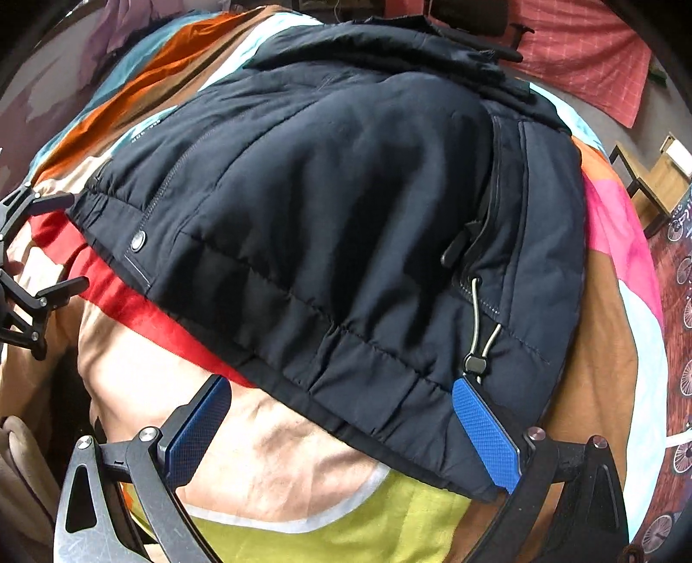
[request] How far off is the spot at pixel (489, 132) from whoever took this picture in cm?
[reply] Approximately 15.3 centimeters.
[request] How far off is the spot at pixel (456, 250) from whoever took this picture in cm?
[reply] Approximately 13.2 centimeters.
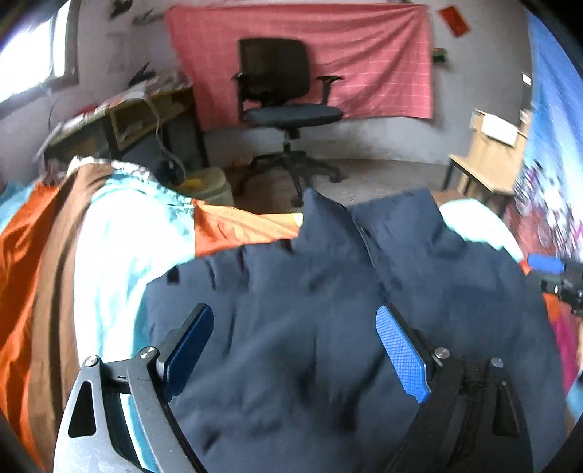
[request] How far off is the spot at pixel (140, 178) from whoever took this picture in cm?
[reply] Approximately 34.1 centimeters.
[request] How far off is the spot at pixel (236, 110) from whoever took this picture in cm?
[reply] Approximately 130.0 centimeters.
